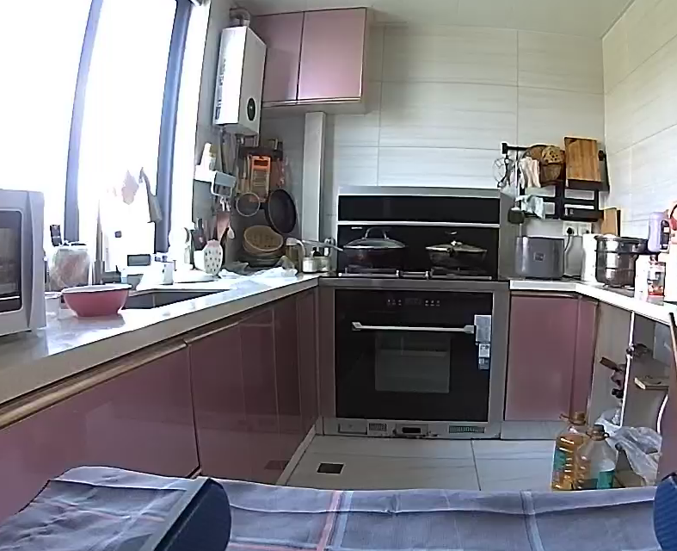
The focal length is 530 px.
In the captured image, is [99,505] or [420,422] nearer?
[99,505]

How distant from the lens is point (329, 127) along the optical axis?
3.054 metres

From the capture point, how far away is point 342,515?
0.419m

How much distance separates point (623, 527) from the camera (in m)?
0.354

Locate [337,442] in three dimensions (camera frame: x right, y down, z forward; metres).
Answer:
(-0.018, 0.794, 2.466)

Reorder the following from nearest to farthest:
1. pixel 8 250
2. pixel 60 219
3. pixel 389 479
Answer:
pixel 8 250 → pixel 60 219 → pixel 389 479

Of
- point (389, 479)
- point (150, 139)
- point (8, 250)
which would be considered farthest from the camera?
point (150, 139)

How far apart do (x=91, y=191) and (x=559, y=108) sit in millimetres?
2510

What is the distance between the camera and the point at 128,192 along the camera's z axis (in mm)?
1514

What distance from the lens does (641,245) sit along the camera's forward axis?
76.95 inches

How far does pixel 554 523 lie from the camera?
1.240ft

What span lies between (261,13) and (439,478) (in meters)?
2.630

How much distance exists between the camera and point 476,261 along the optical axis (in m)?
2.597

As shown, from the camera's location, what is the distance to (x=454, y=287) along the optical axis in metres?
2.419

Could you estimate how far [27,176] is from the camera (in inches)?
57.50

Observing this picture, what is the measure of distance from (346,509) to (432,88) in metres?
2.884

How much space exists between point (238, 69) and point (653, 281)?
7.047 ft

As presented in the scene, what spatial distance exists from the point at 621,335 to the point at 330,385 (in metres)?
1.375

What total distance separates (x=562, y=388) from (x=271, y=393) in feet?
4.666

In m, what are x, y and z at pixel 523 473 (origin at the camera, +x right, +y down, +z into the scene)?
(0.769, 0.841, 2.036)

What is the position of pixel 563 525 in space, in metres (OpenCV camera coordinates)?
(0.181, 0.207, 0.374)

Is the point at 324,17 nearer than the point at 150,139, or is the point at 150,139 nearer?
the point at 150,139
